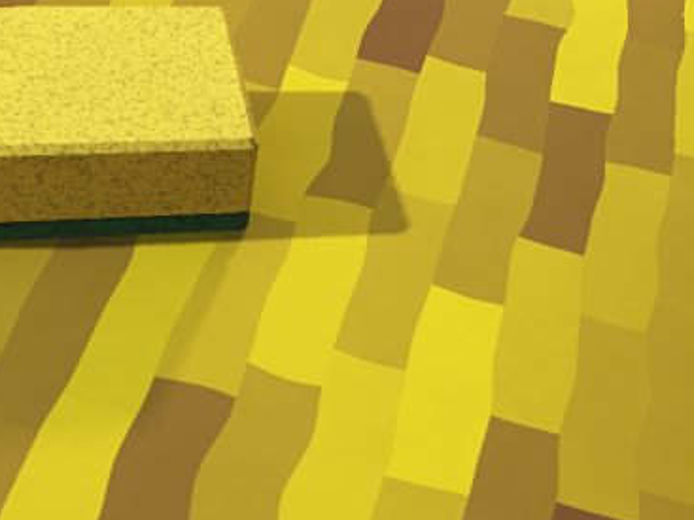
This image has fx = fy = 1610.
* **the sponge at pixel (63, 123) to pixel (218, 23) dist:** 63 mm
* **the sponge at pixel (63, 123) distance from lens:** 426 mm
* **pixel (477, 99) distance from viewpoint:** 511 mm
* **distance camera to pixel (169, 101):** 438 mm
* **range pixel (477, 99) to pixel (456, 439):** 140 mm
